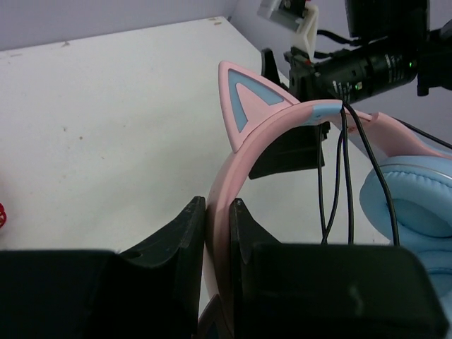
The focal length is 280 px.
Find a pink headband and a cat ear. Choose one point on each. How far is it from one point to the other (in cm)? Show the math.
Pink headband: pixel (259, 111), depth ≈ 14.9 cm
Cat ear: pixel (250, 98), depth ≈ 15.0 cm
Offset across the image ≈ 0.9 cm
Depth offset = 15.0 - 14.9 = 0.1 cm
Straight-line distance = √(offset across the image² + depth offset²) = √(0.9² + 0.1²) = 0.9 cm
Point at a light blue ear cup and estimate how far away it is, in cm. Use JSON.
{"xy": [419, 180], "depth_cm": 17.7}
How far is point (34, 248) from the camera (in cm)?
32.2
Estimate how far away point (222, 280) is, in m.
0.122
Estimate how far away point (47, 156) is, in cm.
38.3
